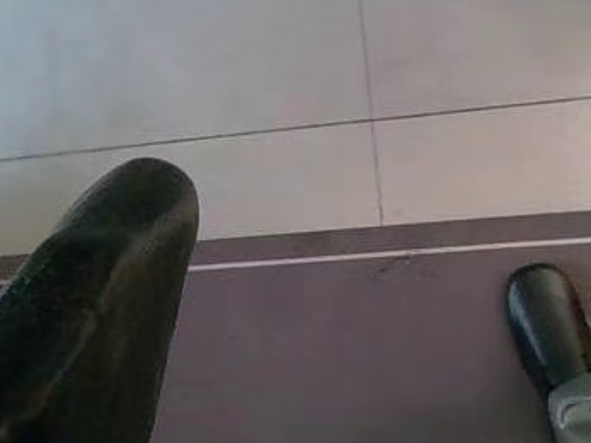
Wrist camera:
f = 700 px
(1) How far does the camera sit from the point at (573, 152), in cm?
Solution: Approximately 61.7 centimeters.
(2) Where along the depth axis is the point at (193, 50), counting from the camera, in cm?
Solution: Approximately 68.8 centimeters.
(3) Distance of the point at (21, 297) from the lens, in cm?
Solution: Approximately 6.9 centimeters.
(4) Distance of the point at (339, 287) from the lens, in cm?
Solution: Approximately 68.9 centimeters.
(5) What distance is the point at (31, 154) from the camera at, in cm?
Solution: Approximately 73.9 centimeters.
